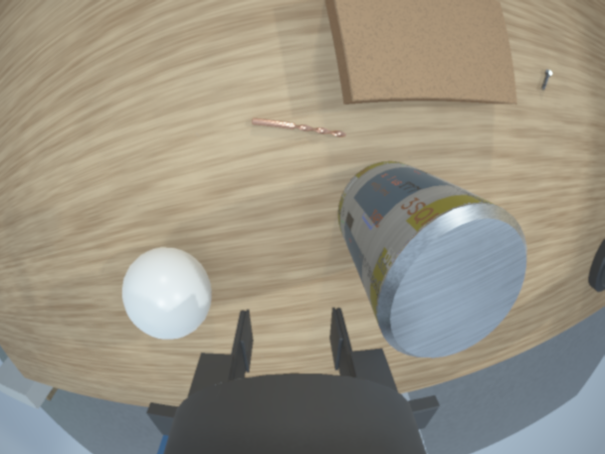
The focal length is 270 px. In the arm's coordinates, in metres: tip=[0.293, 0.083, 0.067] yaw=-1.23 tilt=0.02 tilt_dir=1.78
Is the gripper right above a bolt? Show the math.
Bolt: pixel (545, 79)
Spot straight below the gripper: (291, 256)
Error right in the picture ≈ 0.225 m
Error up in the picture ≈ 0.163 m
Picture right, in the arm's axes = (cos(yaw), sin(yaw)) = (cos(-1.23), sin(-1.23)) = (0.334, -0.942)
Picture up, in the arm's axes = (-sin(yaw), cos(yaw)) = (0.942, 0.334)
Move = error right · picture right + error up · picture up = 0.225 · (0.334, -0.942) + 0.163 · (0.942, 0.334) = (0.229, -0.158) m
Target = tip + move = (0.293, 0.083) + (0.229, -0.158) = (0.522, -0.075) m
Distance to move = √(0.229² + (-0.158)²) = 0.278 m
Lined up (within 0.02 m)? 0.278 ≥ 0.02, so no
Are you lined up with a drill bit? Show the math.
Drill bit: pixel (294, 126)
Spot straight below the gripper: (291, 256)
Error right in the picture ≈ 0.003 m
Error up in the picture ≈ 0.095 m
Picture right, in the arm's axes = (cos(yaw), sin(yaw)) = (cos(-1.23), sin(-1.23)) = (0.334, -0.942)
Picture up, in the arm's axes = (-sin(yaw), cos(yaw)) = (0.942, 0.334)
Move = error right · picture right + error up · picture up = 0.003 · (0.334, -0.942) + 0.095 · (0.942, 0.334) = (0.090, 0.029) m
Target = tip + move = (0.293, 0.083) + (0.090, 0.029) = (0.383, 0.112) m
Distance to move = √(0.090² + 0.029²) = 0.095 m
Lined up (within 0.02 m)? 0.095 ≥ 0.02, so no
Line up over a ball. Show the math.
Ball: pixel (166, 293)
Spot straight below the gripper: (291, 256)
Error right in the picture ≈ -0.075 m
Error up in the picture ≈ 0.006 m, ignoring height (the point only appears below the landing spot because of the viewpoint)
Picture right, in the arm's axes = (cos(yaw), sin(yaw)) = (cos(-1.23), sin(-1.23)) = (0.334, -0.942)
Picture up, in the arm's axes = (-sin(yaw), cos(yaw)) = (0.942, 0.334)
Move = error right · picture right + error up · picture up = -0.075 · (0.334, -0.942) + 0.006 · (0.942, 0.334) = (-0.019, 0.073) m
Target = tip + move = (0.293, 0.083) + (-0.019, 0.073) = (0.274, 0.156) m
Distance to move = √((-0.019)² + 0.073²) = 0.075 m
Already lined up (within 0.02 m)? 0.075 ≥ 0.02, so no
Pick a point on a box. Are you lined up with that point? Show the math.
Box: pixel (422, 51)
Spot straight below the gripper: (291, 256)
Error right in the picture ≈ 0.080 m
Error up in the picture ≈ 0.146 m
Picture right, in the arm's axes = (cos(yaw), sin(yaw)) = (cos(-1.23), sin(-1.23)) = (0.334, -0.942)
Picture up, in the arm's axes = (-sin(yaw), cos(yaw)) = (0.942, 0.334)
Move = error right · picture right + error up · picture up = 0.080 · (0.334, -0.942) + 0.146 · (0.942, 0.334) = (0.164, -0.027) m
Target = tip + move = (0.293, 0.083) + (0.164, -0.027) = (0.457, 0.056) m
Distance to move = √(0.164² + (-0.027)²) = 0.166 m
Lined up (within 0.02 m)? 0.166 ≥ 0.02, so no
